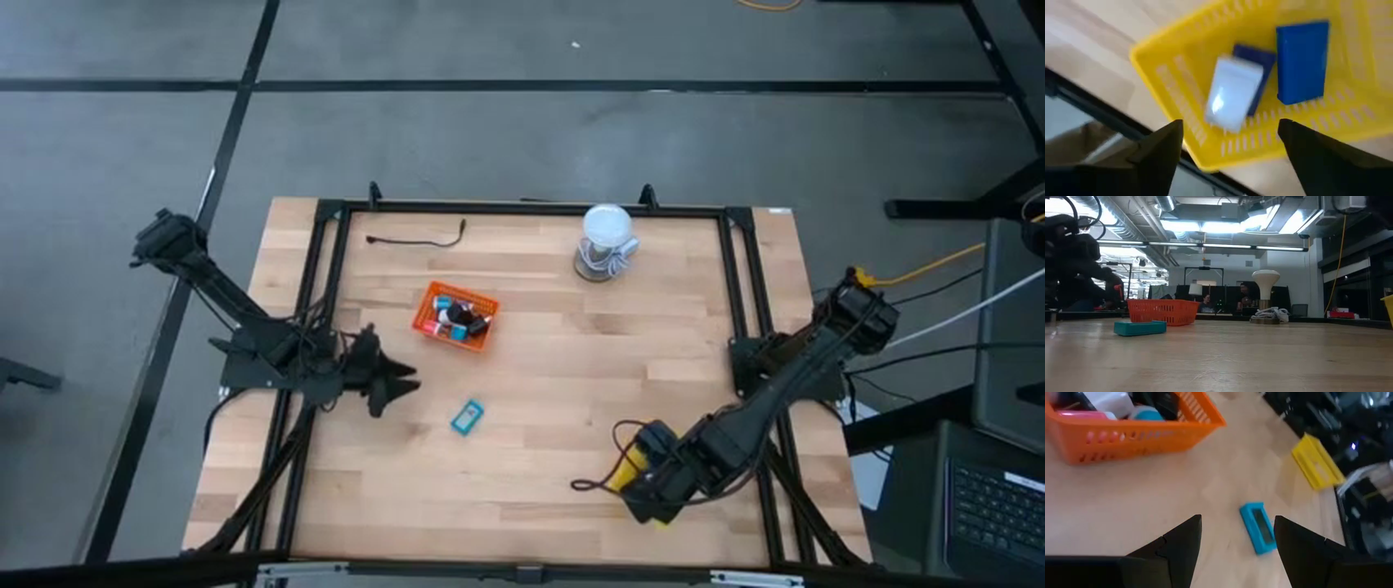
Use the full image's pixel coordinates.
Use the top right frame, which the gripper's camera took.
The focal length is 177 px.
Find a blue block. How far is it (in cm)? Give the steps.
Position in the image: (1301, 60)
Opposite edges: (1302, 23), (1304, 100)
Span in the image = √((1304 - 1302)² + (100 - 23)²) = 77 px
Actual span ≈ 5.9 cm
Depth = focal length × actual span / span in the image = 177 × 5.9 / 77 = 13.6 cm
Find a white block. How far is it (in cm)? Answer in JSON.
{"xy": [1232, 93], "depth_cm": 13.0}
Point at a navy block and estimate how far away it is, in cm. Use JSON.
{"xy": [1264, 57], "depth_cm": 14.0}
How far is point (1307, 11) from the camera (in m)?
0.13
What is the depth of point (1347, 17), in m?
0.13
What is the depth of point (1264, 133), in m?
0.15
